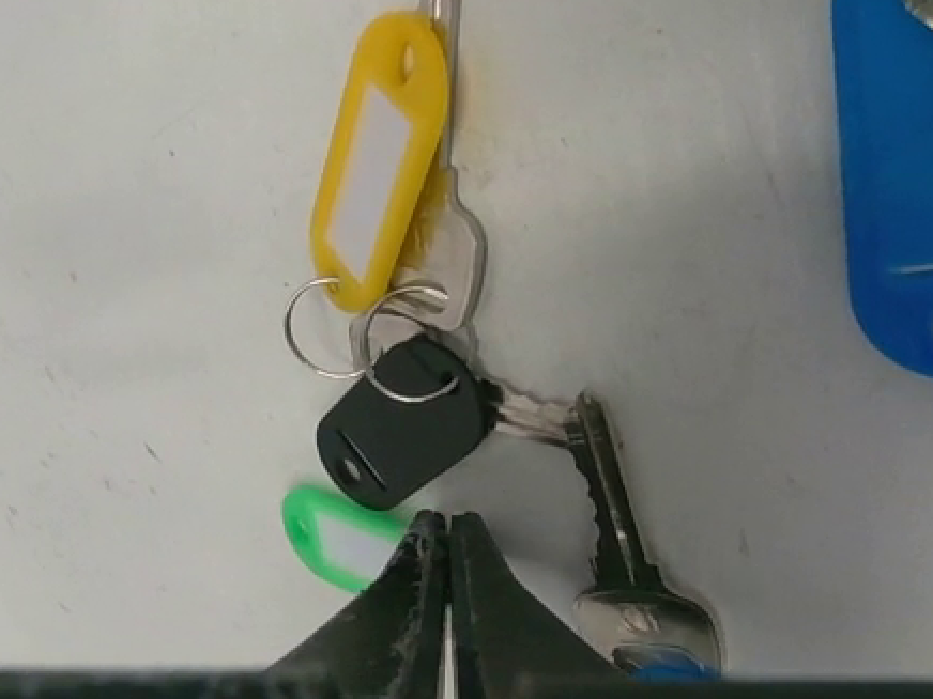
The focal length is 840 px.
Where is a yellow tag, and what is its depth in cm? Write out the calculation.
Pixel: (392, 118)
Opposite edges: (342, 307), (417, 15)
Span in pixels = √((417 − 342)² + (307 − 15)²) = 301 px
Physical span ≈ 4.8 cm
Depth = focal length × physical span ÷ span in pixels = 840 × 4.8 ÷ 301 = 13.4 cm
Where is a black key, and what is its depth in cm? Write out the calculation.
Pixel: (381, 449)
Opposite edges: (359, 383), (445, 469)
Span in pixels = √((445 − 359)² + (469 − 383)²) = 122 px
Physical span ≈ 2.2 cm
Depth = focal length × physical span ÷ span in pixels = 840 × 2.2 ÷ 122 = 15.1 cm
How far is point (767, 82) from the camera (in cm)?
9.3
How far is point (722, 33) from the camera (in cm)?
9.4
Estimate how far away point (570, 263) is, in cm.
11.8
